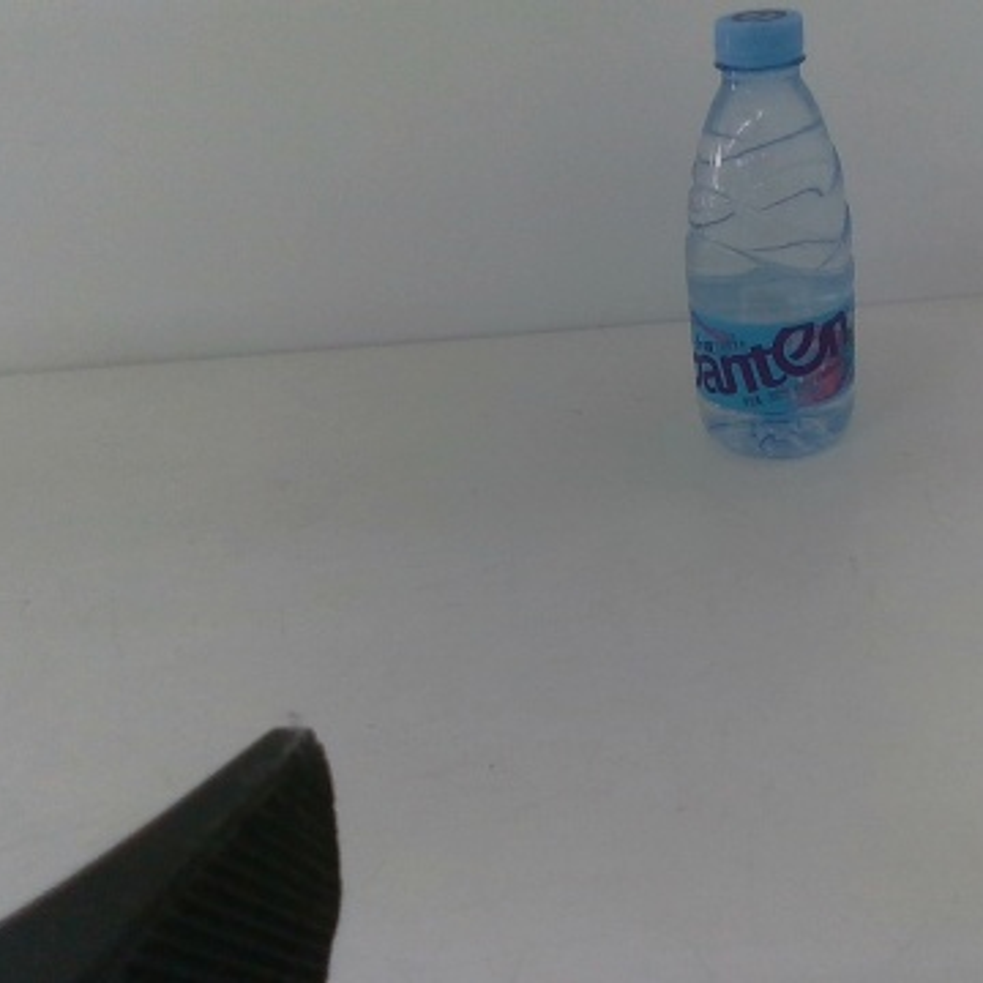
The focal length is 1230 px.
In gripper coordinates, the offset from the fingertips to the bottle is 37 millimetres right, 10 millimetres up and 352 millimetres forward.
